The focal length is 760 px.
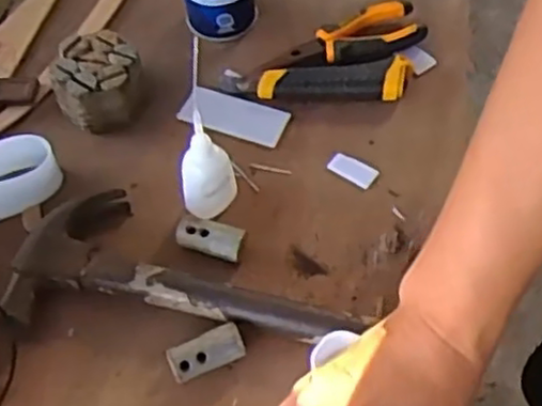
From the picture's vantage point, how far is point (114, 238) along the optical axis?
57.6 cm

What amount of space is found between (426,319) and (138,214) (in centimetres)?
29.1

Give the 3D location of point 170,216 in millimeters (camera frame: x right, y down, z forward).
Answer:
(-79, 11, 598)

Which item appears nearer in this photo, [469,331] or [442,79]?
[469,331]

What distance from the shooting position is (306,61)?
2.204 feet

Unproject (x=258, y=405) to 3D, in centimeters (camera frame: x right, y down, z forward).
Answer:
(-0.9, 13.8, 51.4)

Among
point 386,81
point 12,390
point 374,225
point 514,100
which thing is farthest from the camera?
point 386,81

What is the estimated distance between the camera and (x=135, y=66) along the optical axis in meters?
0.635

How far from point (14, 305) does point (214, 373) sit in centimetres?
14.7

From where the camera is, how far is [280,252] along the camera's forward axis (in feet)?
1.884

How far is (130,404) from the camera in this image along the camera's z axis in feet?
1.702

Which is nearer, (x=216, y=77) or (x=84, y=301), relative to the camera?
(x=84, y=301)

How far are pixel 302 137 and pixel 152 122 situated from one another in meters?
0.130

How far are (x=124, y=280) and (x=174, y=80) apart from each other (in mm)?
212

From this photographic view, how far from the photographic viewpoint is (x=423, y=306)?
38.5cm

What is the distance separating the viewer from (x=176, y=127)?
64.8cm

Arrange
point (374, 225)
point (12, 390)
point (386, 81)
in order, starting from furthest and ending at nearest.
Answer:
point (386, 81), point (374, 225), point (12, 390)

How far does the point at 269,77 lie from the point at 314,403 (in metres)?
0.355

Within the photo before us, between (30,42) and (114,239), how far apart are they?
23.7 centimetres

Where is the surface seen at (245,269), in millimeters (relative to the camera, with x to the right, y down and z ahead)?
(-19, 50, 567)

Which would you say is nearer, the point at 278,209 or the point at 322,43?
the point at 278,209

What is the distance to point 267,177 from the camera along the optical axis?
2.020ft

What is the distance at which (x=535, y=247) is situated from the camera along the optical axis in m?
0.358
